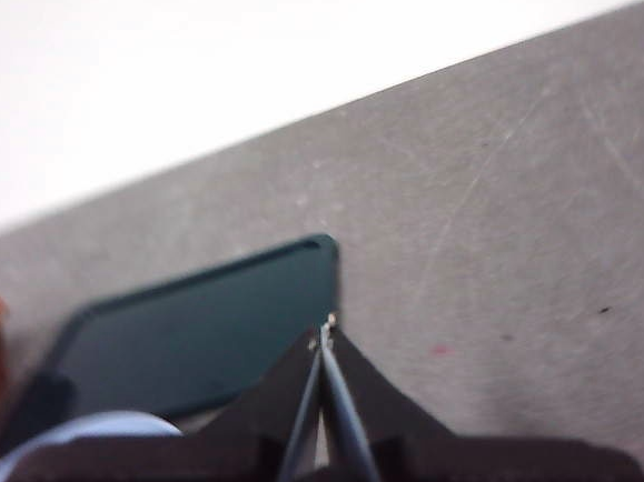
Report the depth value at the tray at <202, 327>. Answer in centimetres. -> Approximately 38.2 cm.
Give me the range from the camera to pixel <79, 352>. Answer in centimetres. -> About 41.8 cm.
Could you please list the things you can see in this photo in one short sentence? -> I can see a dark tray, part of a pale rounded object, a bit of something orange-red at the left edge, and the gripper's fingers on a scuffed grey surface.
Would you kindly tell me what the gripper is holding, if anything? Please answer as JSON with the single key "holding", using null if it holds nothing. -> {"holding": null}
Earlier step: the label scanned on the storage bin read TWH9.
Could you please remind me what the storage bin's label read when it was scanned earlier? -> It read TWH9.
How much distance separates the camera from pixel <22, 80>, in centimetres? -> I'd say 71.4 cm.
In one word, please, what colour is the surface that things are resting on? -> Grey
